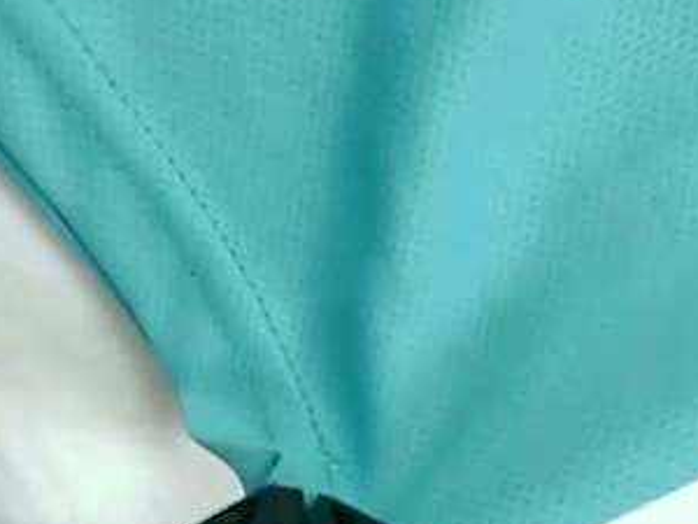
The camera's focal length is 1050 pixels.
Let me know the depth of the teal shirt at (592, 164). Use inches. Answer in a sentence.
Answer: Along the camera's viewing axis, the teal shirt at (592, 164) is 6.1 in out.
From the camera, how far is the spot at (440, 466)? Use inches. Answer in a sentence.
Answer: The range from the camera to the spot at (440, 466) is 6.5 in.
What's the z-distance of the spot at (24, 438) from the camera? Use inches. Tell me briefly.
Answer: The depth at the spot at (24, 438) is 6.8 in.
